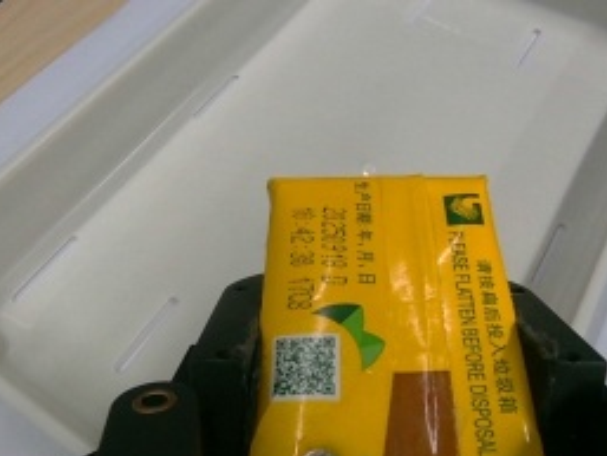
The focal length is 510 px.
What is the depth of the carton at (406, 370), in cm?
7.7
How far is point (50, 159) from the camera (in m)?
0.207
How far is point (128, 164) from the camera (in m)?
0.240
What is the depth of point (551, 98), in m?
0.255
